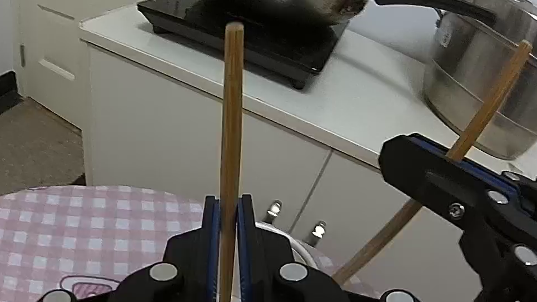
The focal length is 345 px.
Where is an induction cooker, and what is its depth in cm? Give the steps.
Pixel: (253, 33)
Edges: (139, 10), (329, 57)
Apparent size = √((329 − 139)² + (57 − 10)²) = 196 px
Real size ≈ 27.6 cm
Depth = focal length × real size / apparent size = 345 × 27.6 / 196 = 48.6 cm
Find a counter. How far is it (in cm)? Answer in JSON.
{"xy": [335, 104], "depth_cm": 43.9}
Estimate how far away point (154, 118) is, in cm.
48.5
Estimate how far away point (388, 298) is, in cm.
6.5
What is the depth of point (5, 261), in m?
0.232
